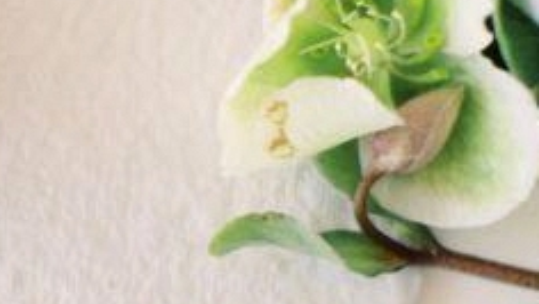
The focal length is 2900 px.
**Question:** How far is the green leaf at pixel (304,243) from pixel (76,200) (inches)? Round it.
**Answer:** approximately 1 in

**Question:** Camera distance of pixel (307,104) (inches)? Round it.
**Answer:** approximately 13 in

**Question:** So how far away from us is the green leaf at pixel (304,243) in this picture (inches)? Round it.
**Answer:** approximately 13 in

